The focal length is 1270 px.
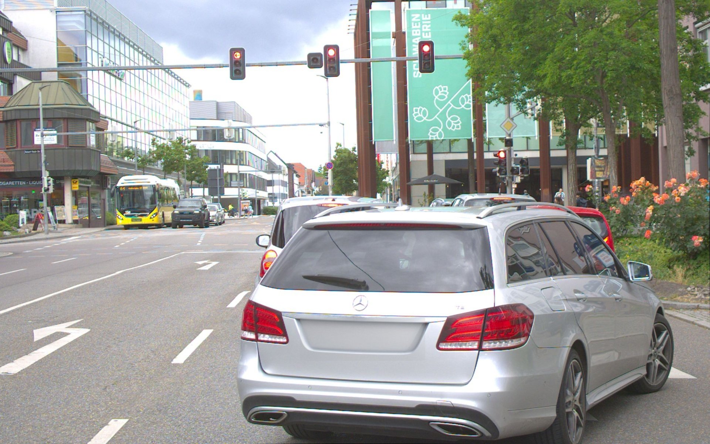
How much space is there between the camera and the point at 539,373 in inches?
262

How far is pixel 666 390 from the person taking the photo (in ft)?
32.8

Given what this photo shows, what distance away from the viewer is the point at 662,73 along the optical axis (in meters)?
28.3

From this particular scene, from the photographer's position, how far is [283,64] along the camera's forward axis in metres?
41.3

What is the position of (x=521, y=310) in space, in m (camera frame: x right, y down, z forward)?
(0.89, 0.48, 6.66)

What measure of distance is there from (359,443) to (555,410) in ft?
3.79

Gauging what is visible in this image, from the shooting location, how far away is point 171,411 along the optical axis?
29.9 ft

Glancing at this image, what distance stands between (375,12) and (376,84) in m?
4.00

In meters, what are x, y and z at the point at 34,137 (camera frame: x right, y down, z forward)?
(-19.82, -4.92, 78.83)

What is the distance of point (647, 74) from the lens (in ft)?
88.6

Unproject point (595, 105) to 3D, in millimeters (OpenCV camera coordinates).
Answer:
(6222, -2849, 32435)

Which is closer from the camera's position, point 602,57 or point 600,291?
point 600,291

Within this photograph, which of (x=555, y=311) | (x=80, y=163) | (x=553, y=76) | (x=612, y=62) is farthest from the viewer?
(x=80, y=163)

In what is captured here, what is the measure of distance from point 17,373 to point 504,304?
6.02 meters

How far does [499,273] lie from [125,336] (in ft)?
26.9

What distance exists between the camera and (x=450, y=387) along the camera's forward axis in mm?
6507

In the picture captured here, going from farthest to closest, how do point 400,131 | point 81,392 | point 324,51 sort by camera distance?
point 400,131 > point 324,51 > point 81,392

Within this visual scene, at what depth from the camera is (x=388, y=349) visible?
6670 mm

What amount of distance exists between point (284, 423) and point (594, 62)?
21.8 m

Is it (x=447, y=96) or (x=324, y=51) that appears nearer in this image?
(x=324, y=51)

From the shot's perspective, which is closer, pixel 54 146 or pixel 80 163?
pixel 54 146

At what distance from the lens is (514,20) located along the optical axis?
31.6 m

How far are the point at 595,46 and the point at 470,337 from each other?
73.0 ft
